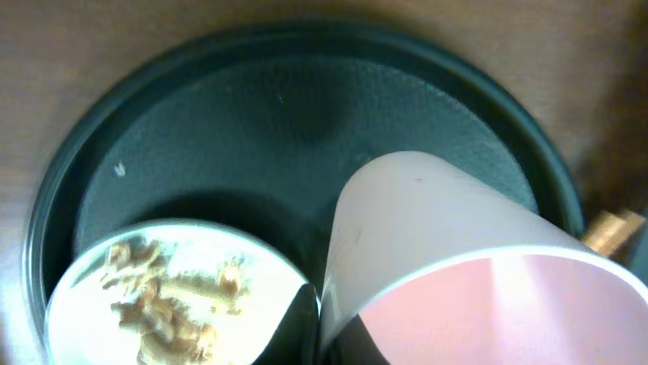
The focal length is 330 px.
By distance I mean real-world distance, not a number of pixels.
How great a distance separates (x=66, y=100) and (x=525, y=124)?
27.2 centimetres

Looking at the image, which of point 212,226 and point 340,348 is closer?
point 340,348

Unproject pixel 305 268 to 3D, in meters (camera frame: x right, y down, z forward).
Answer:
(-0.011, 0.059, 0.225)

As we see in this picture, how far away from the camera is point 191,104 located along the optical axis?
0.193 metres

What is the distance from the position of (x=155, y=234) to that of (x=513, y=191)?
0.229m

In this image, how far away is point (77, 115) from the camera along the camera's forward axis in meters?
0.198

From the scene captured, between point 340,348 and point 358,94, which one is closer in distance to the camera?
point 340,348

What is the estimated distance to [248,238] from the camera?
0.658 ft

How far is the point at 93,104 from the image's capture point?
0.582 feet

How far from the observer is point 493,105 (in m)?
0.190

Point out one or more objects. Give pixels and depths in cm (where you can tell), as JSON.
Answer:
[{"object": "pink cup", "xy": [444, 265]}, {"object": "round tray", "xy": [253, 112], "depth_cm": 19.6}]

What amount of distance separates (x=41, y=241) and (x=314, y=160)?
17.4 centimetres

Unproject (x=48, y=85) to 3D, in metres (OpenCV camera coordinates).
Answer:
(-0.162, -0.057, 0.193)

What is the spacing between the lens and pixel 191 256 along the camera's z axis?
0.211m

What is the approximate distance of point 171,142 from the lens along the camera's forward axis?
19.9cm

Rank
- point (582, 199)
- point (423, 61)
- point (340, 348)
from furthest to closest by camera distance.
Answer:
1. point (582, 199)
2. point (423, 61)
3. point (340, 348)

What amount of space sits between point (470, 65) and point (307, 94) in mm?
92

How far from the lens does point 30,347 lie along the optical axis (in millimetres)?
243
